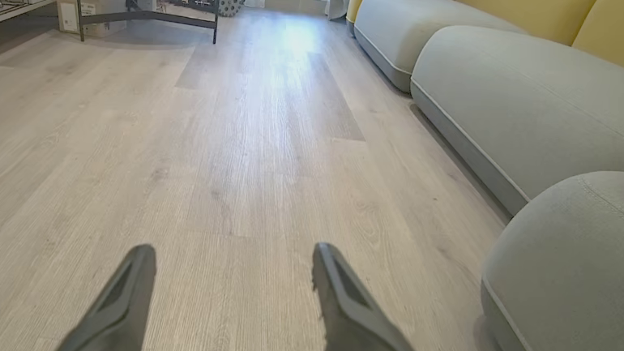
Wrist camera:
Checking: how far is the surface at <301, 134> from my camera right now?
141.0 centimeters
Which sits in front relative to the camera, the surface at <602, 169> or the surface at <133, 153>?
The surface at <602, 169>
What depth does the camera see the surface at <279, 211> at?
98.1 centimeters
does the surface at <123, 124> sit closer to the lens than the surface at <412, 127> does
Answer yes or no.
Yes
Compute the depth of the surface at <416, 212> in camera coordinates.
110.5 centimeters
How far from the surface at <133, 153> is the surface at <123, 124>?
20.7 centimeters
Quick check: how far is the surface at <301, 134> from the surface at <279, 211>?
48.9 centimeters
